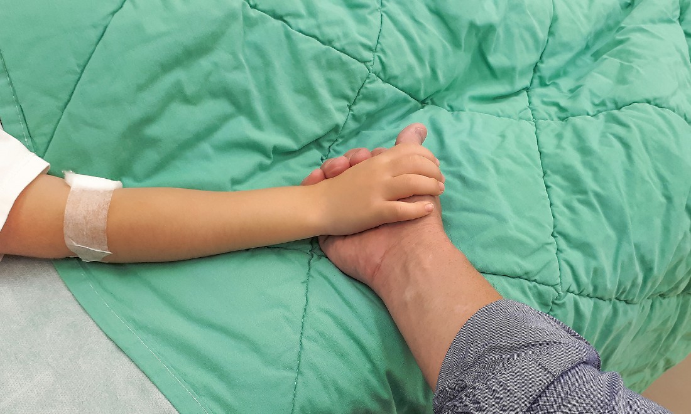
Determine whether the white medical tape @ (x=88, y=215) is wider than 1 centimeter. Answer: yes
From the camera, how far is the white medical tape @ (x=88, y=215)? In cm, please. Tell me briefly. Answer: Close to 46.4 centimeters.
